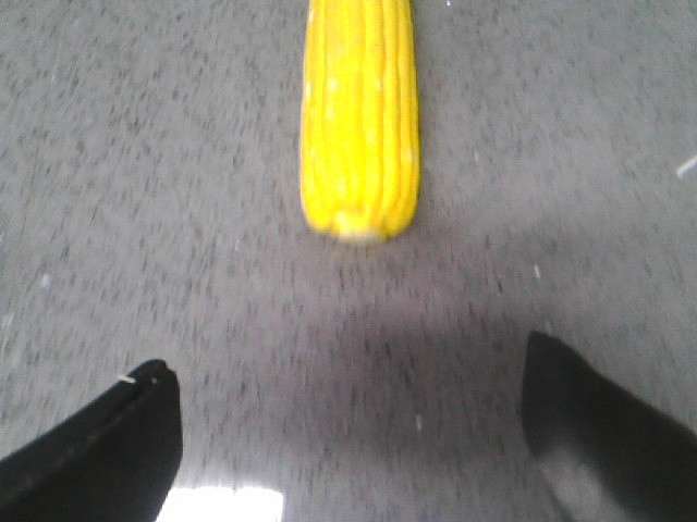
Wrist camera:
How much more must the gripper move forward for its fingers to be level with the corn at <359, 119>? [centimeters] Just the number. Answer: 12.3
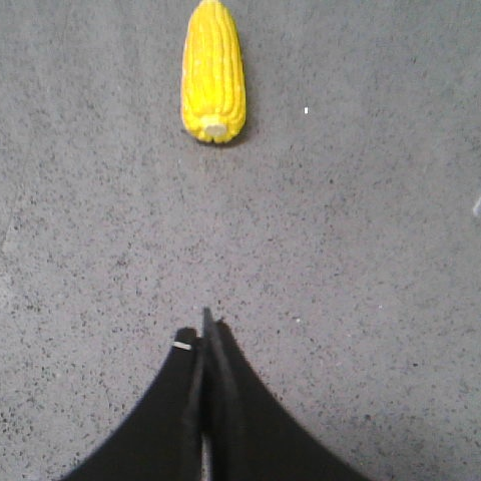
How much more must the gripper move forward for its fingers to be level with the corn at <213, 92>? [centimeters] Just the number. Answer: 28.7
